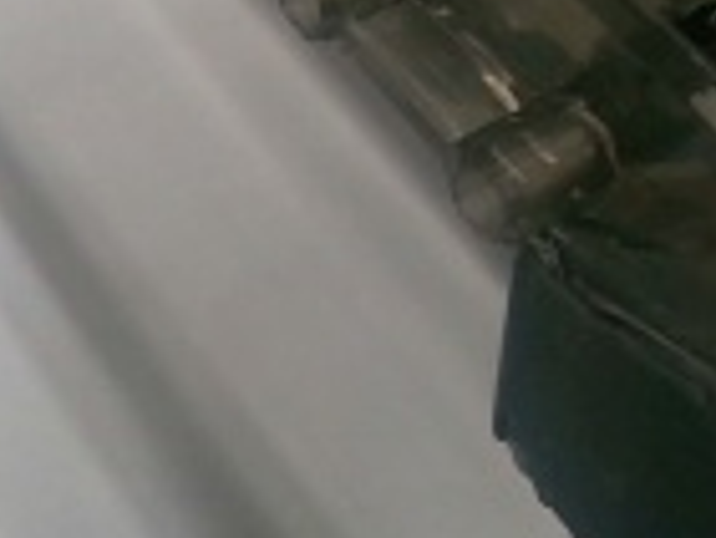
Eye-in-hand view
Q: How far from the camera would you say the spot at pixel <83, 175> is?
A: 186mm
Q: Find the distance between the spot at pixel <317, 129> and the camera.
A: 203mm
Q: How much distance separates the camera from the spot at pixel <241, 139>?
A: 198mm
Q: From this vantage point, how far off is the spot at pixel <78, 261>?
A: 178mm
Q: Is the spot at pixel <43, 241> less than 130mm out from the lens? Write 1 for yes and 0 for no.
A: 0
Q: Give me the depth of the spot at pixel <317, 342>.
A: 183mm
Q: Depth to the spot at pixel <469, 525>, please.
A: 175mm
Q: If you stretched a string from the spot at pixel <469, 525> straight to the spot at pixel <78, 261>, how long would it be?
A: 73mm
